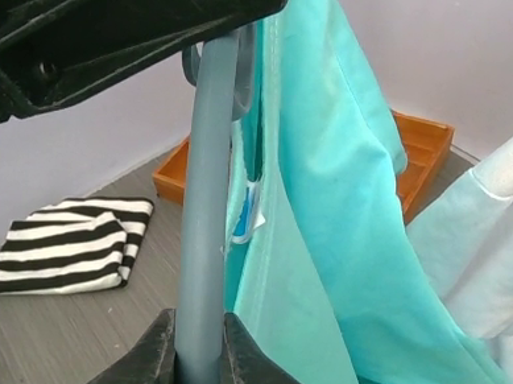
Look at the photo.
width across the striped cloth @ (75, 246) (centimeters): 21
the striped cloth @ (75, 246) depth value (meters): 0.75
